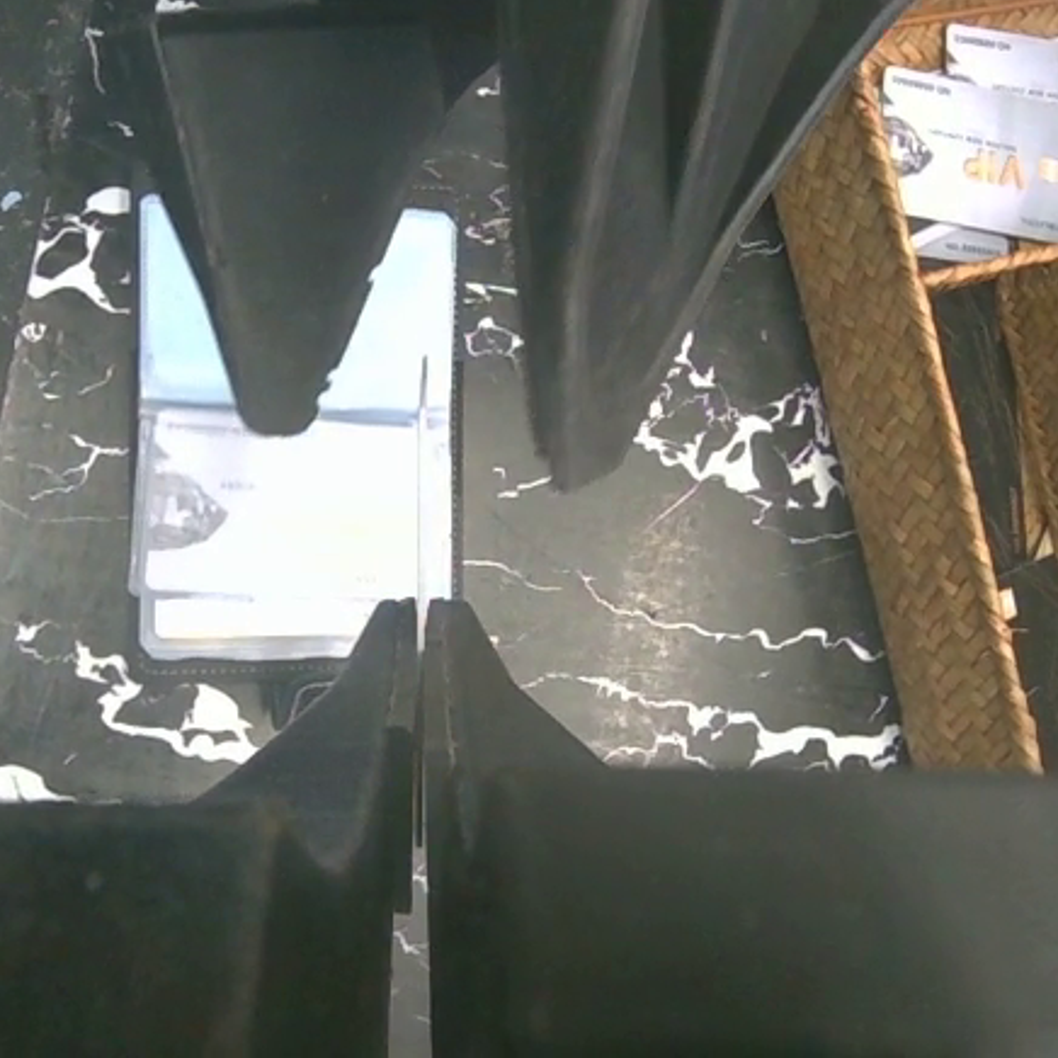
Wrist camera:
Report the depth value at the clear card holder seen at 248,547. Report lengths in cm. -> 31.8 centimetres.
